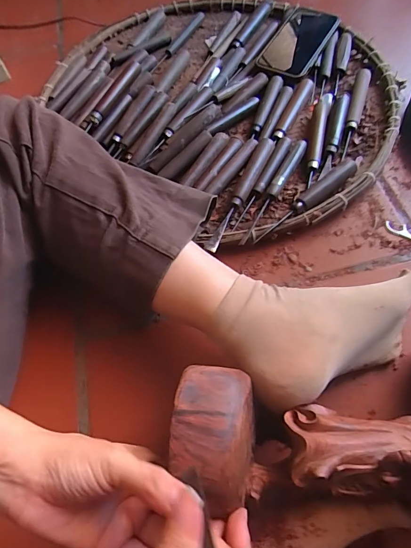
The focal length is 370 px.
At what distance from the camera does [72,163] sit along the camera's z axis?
37.5 cm

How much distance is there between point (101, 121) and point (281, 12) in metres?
0.388

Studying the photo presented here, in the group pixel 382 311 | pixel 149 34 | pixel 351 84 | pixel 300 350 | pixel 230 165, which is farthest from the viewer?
pixel 149 34

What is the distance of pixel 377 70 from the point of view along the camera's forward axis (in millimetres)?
555

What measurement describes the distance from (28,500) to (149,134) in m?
0.441

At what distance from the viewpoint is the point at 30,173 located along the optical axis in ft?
1.201

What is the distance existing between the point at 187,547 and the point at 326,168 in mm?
440

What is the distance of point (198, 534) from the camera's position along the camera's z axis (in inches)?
7.83

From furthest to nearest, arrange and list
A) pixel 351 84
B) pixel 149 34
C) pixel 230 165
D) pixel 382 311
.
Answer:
pixel 149 34 > pixel 351 84 > pixel 230 165 > pixel 382 311

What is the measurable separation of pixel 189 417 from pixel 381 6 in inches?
33.25

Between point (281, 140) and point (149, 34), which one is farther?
point (149, 34)

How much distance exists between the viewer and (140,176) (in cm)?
44.6

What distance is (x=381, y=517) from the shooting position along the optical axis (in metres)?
0.262

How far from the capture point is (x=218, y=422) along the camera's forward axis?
243 mm

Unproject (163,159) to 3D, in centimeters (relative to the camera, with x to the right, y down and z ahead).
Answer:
(-5.5, -15.1, 49.0)

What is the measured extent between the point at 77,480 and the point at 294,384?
0.157 meters

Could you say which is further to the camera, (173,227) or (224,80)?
(224,80)

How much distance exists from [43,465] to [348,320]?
0.252m

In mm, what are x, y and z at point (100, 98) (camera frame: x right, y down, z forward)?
(-155, -257, 544)

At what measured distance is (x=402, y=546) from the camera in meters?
0.305

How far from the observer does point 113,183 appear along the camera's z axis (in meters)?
0.372

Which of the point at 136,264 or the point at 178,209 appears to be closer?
the point at 136,264

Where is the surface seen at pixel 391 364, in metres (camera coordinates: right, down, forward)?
(0.184, 0.089, 0.371)
